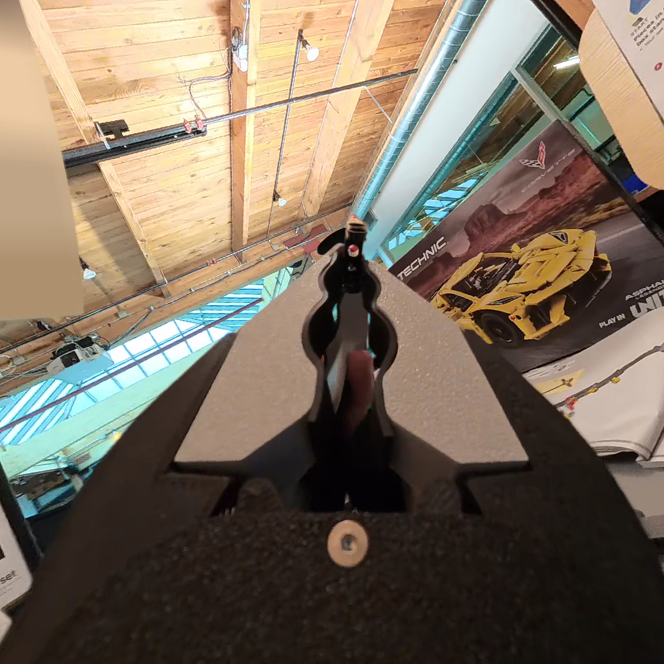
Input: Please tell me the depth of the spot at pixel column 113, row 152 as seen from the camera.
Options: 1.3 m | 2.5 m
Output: 2.5 m
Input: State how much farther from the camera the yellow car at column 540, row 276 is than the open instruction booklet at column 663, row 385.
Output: 0.2 m
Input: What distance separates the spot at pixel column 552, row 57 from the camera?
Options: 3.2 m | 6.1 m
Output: 3.2 m
